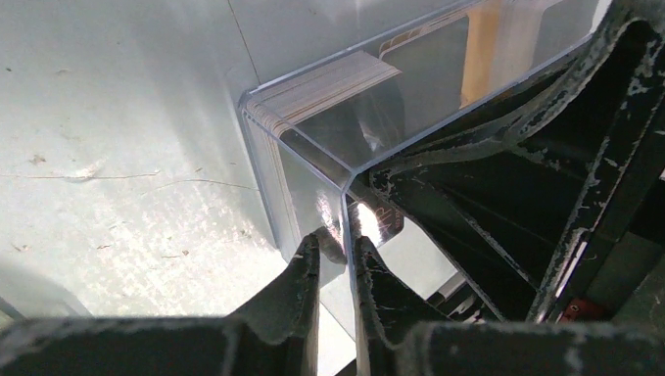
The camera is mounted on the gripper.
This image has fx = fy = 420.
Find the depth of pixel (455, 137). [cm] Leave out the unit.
13.1
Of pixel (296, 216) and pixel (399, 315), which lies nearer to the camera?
pixel (399, 315)
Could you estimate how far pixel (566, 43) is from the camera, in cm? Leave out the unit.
18.8
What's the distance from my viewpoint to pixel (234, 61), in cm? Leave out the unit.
14.1
